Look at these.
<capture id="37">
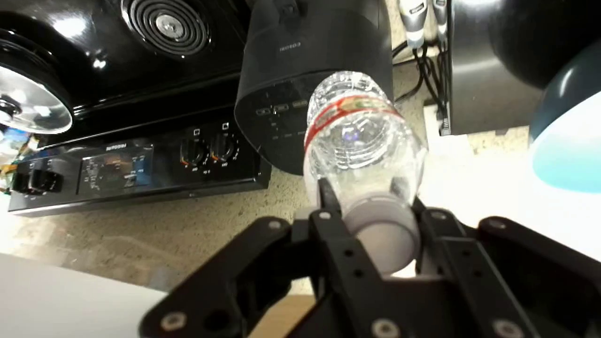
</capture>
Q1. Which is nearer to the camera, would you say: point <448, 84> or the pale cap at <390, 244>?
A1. the pale cap at <390, 244>

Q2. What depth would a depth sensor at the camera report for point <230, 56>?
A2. around 740mm

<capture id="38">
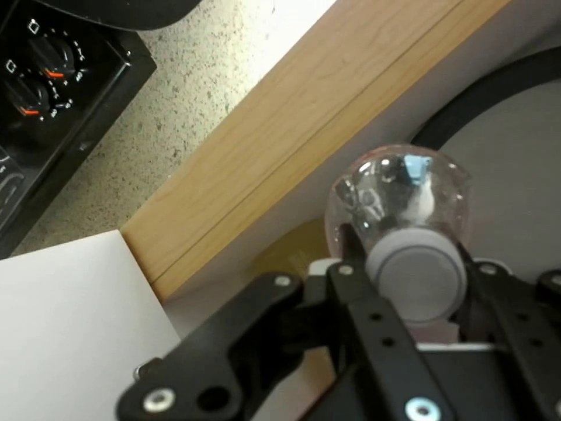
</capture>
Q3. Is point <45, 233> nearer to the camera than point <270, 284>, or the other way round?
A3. point <270, 284>

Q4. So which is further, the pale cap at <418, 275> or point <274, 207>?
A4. point <274, 207>

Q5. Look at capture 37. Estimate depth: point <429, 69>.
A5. around 716mm

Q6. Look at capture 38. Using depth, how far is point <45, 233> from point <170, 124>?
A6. around 386mm

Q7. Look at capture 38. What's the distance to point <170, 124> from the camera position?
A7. around 704mm

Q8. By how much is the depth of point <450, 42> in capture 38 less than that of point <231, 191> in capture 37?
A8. 549mm

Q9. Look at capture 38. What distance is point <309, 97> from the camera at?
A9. around 251mm

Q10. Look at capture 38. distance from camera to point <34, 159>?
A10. around 722mm

